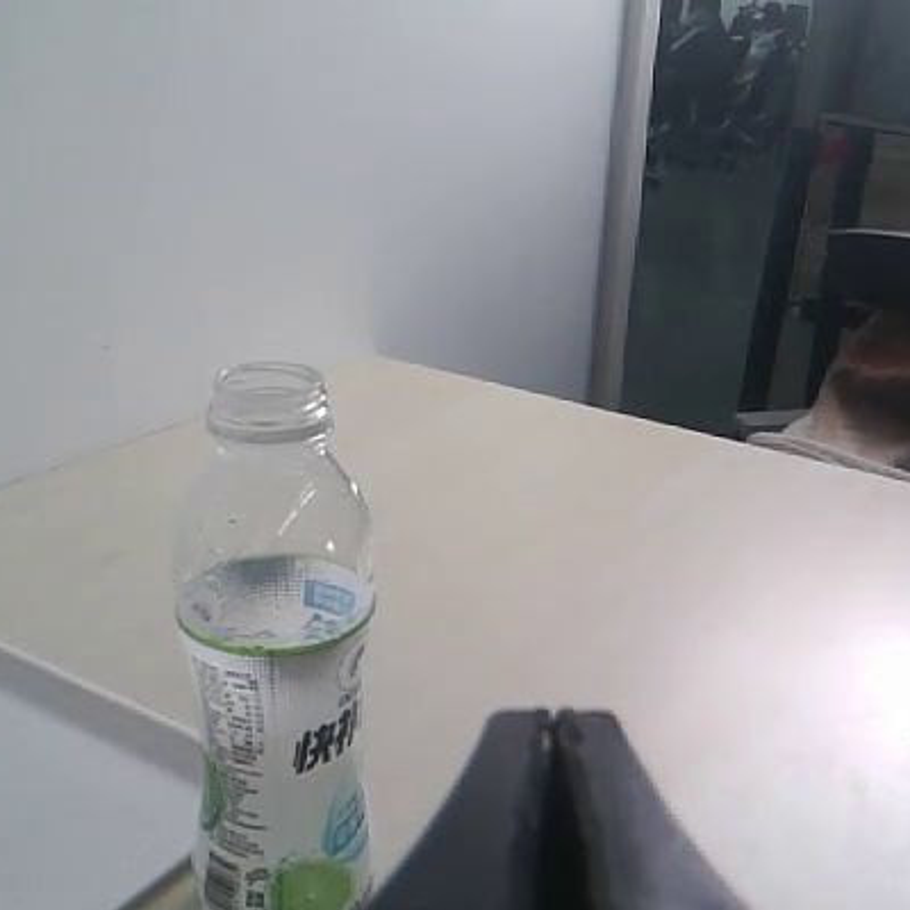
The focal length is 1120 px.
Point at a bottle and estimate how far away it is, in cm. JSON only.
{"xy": [278, 658], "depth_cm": 37.7}
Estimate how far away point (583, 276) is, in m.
1.494
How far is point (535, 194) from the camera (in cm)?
132.5
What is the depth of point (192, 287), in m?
0.898
